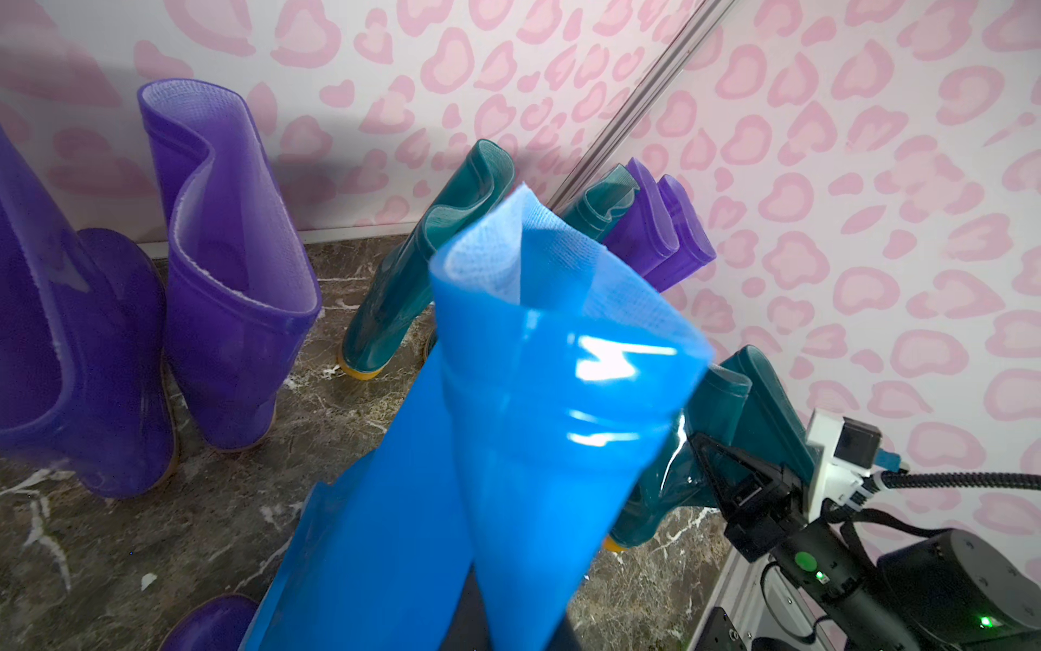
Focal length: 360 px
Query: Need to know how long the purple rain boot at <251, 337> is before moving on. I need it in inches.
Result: About 10.6 inches
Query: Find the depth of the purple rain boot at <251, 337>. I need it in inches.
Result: About 7.3 inches
